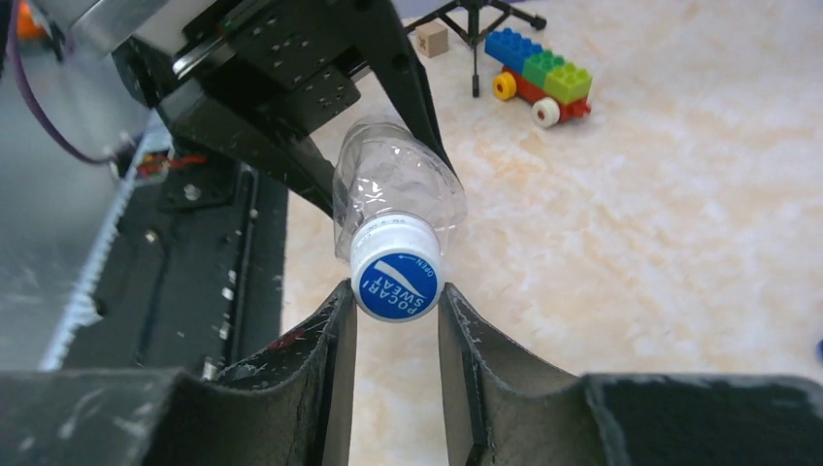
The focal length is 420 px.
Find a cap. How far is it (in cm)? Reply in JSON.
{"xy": [395, 245], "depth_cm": 12.6}
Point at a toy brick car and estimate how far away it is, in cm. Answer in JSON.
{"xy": [541, 78], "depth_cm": 41.9}
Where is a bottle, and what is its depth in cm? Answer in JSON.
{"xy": [398, 189], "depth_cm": 16.4}
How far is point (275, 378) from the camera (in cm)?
7.4
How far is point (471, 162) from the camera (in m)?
0.407
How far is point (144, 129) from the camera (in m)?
0.481
